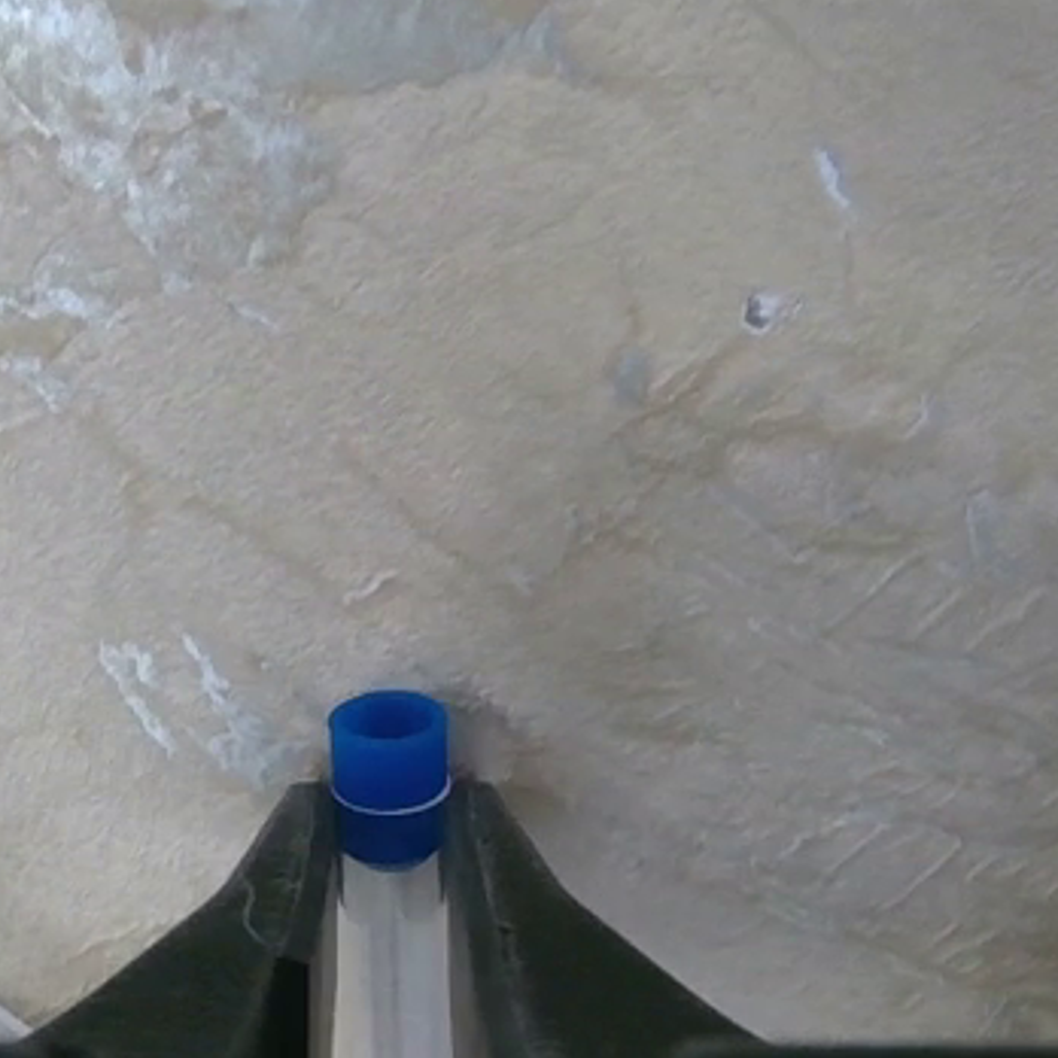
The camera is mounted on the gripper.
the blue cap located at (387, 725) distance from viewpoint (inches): 5.7
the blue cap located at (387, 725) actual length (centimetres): 2.0
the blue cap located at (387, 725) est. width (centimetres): 1.2
